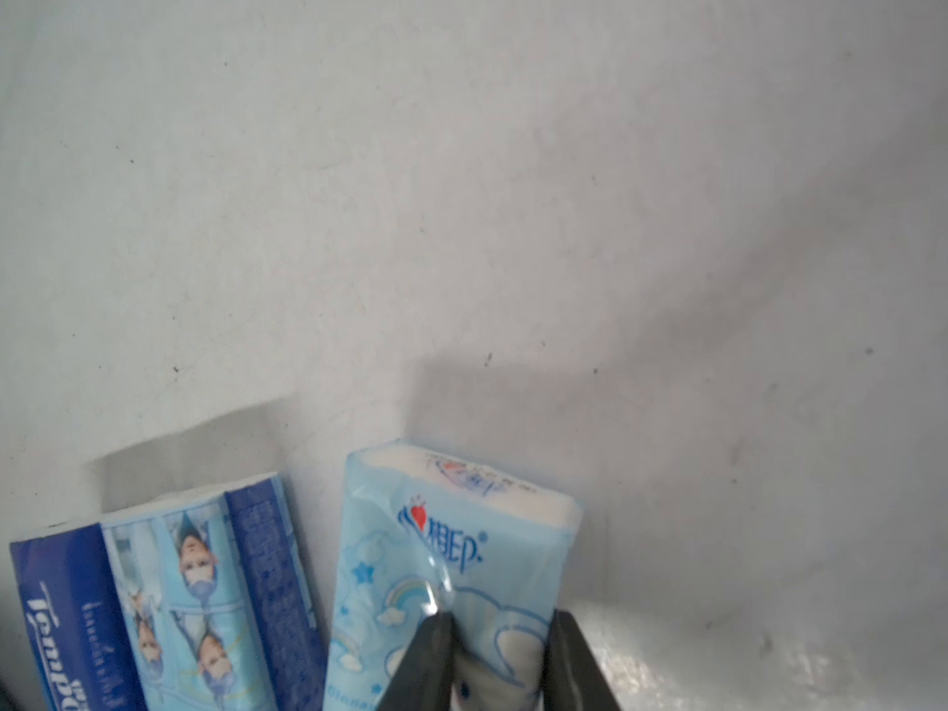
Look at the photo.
alignment move for the light-blue packet near (457, 537) (meters)? Positive means right and up.
Answer:
-0.008, +0.027
Give me the range from the camera to the light-blue packet near (457, 537). Measure in meters.
Answer:
0.083
